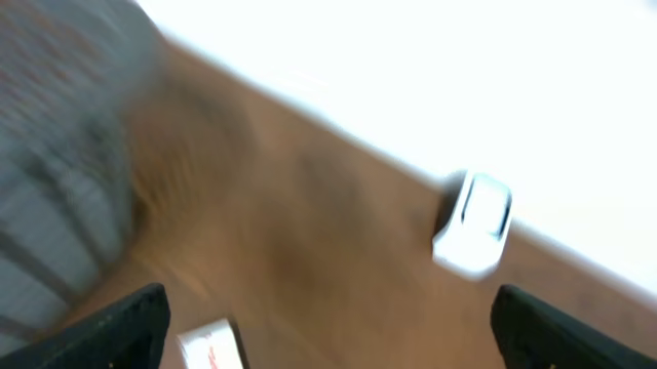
Find the depth of pixel (334, 22). Reply in plain English.
That's 46.4 cm.
Straight-line distance, pixel (457, 36) to pixel (368, 100)? Reply in plain English.
roughly 16.3 cm
camera to pixel (435, 219) distance pls
Reply in plain English.
Depth: 57.2 cm.
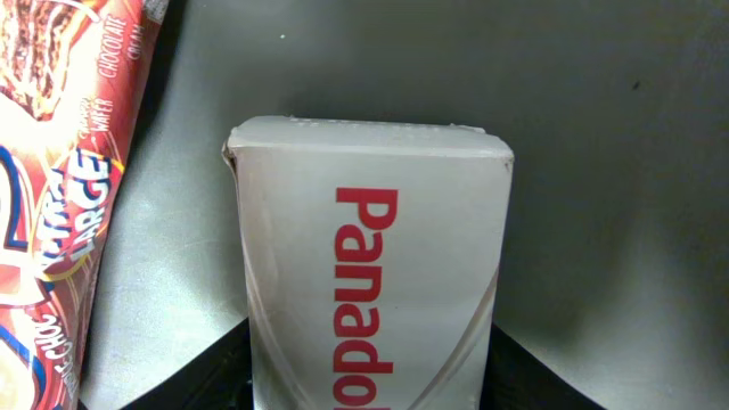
Find the depth of pixel (506, 87). Reply in plain English.
That's 7.8 cm.
Straight-line distance, pixel (681, 81) to pixel (518, 218)? Reply in plain English.
roughly 4.2 cm
camera to pixel (206, 280) distance pls
Reply in plain English.
Depth: 9.4 cm.
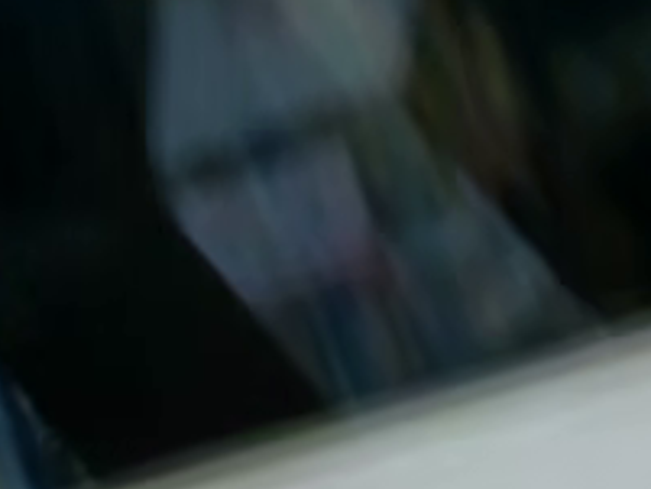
Find the depth of pixel (105, 403). Reply in plain English.
That's 83.7 cm.
Straight-line distance, pixel (361, 412) to pixel (105, 403)? Reply in plain English.
roughly 20.1 cm
camera to pixel (361, 412) distance pls
Reply in plain English.
Depth: 77.8 cm.
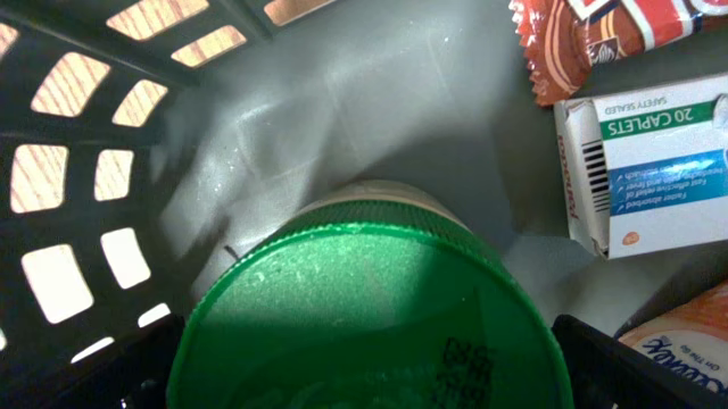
Find the depth of pixel (418, 85). Reply in plain English.
That's 13.2 cm.
Straight-line distance, pixel (229, 126) to pixel (711, 170)? Reply in plain English.
roughly 15.5 cm
camera to pixel (229, 126) distance pls
Reply in plain English.
Depth: 13.7 cm.
